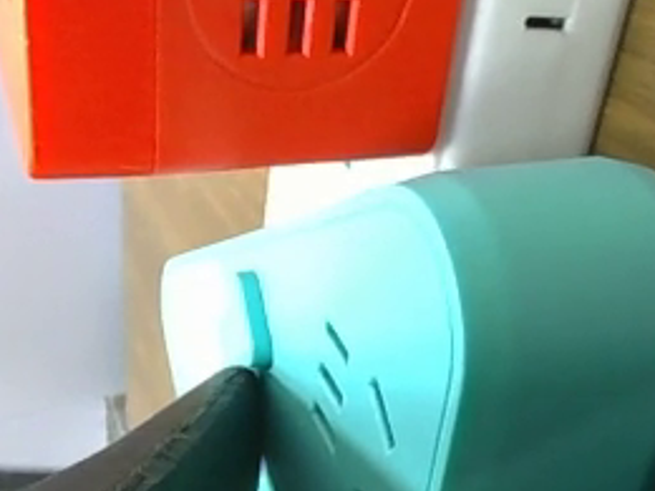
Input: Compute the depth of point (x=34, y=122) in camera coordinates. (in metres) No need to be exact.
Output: about 0.14 metres
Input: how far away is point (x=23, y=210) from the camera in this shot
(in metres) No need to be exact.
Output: about 0.70 metres
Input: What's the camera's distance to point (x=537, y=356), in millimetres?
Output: about 98 millimetres
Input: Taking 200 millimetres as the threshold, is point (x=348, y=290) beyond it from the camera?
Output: no
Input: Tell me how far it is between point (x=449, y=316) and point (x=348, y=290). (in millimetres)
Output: about 23 millimetres
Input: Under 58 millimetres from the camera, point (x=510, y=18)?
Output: no
